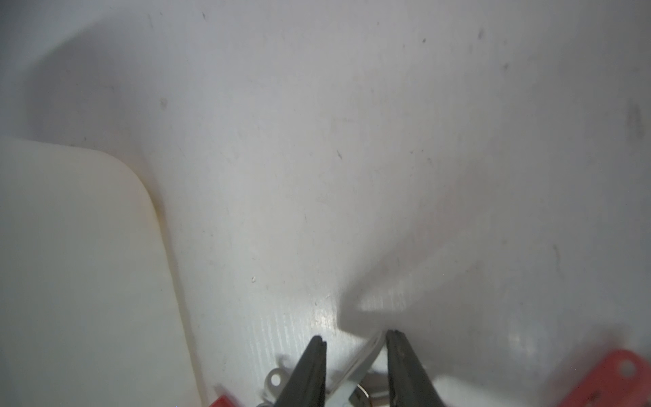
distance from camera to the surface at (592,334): 0.070 m
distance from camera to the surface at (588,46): 0.062 m
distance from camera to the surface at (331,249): 0.095 m
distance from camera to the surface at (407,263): 0.086 m
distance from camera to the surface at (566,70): 0.064 m
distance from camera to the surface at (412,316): 0.087 m
